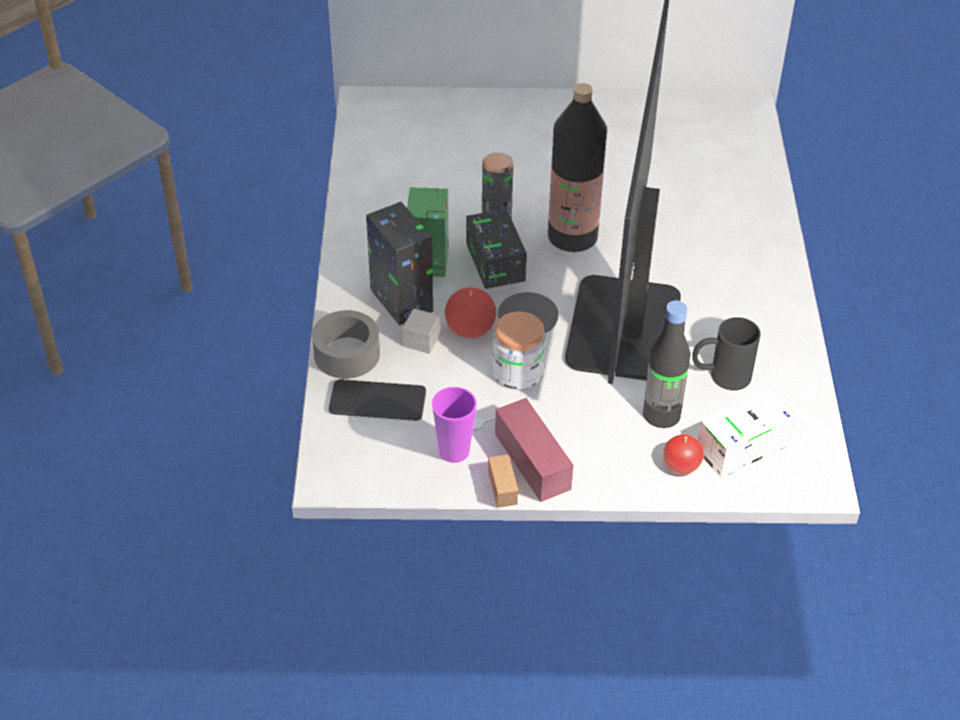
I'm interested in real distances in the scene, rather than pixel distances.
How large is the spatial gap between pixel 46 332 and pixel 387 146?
1042mm

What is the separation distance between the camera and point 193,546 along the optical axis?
319.1 centimetres

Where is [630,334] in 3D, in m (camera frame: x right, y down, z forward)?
(0.242, -0.041, 2.478)

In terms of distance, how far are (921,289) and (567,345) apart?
1.580m

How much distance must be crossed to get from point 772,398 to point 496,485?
439 millimetres

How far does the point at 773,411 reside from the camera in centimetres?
229.2

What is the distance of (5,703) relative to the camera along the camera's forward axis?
2934 millimetres

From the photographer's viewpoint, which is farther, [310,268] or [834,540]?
[310,268]

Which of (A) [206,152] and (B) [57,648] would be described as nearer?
(B) [57,648]

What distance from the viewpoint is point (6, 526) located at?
3.222m

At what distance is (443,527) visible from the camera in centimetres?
323.1

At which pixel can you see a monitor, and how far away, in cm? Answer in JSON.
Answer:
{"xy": [637, 251], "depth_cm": 234.7}

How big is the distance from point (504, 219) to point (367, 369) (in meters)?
0.370

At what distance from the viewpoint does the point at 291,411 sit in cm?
344.9

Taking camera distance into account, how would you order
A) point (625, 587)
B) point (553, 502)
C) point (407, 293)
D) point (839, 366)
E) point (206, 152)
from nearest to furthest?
point (553, 502)
point (407, 293)
point (625, 587)
point (839, 366)
point (206, 152)

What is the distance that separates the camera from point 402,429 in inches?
92.81

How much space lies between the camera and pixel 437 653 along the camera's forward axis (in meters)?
3.019

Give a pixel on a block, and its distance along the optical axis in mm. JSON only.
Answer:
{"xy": [421, 331], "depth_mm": 2438}

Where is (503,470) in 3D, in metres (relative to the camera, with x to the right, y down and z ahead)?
(0.034, 0.162, 2.258)
